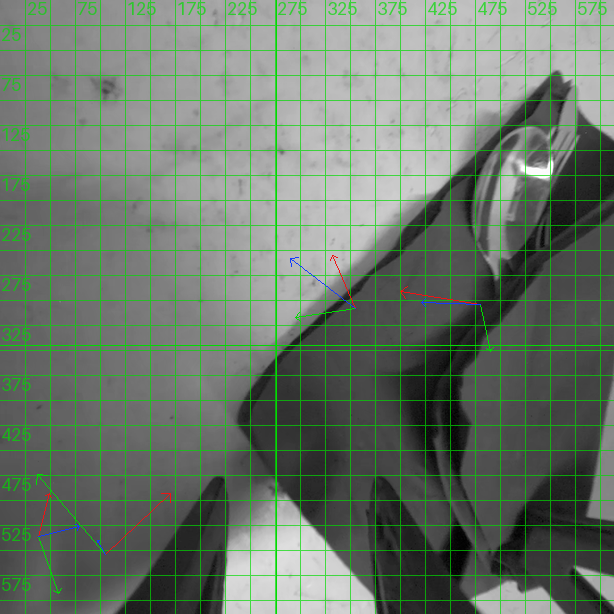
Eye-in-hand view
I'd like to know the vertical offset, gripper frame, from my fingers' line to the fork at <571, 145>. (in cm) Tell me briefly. Go 7.7 cm up.
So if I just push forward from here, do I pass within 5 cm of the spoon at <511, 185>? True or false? False.
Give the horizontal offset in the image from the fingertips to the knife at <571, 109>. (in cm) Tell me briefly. From here, 12.2 cm to the right.
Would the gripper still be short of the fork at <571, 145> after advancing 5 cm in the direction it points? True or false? True.
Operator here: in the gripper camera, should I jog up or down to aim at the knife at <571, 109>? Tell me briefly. Up.
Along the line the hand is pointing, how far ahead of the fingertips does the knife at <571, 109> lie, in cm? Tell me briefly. It's 11.0 cm.
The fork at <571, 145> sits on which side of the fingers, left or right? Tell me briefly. Right, as far as I can tell.
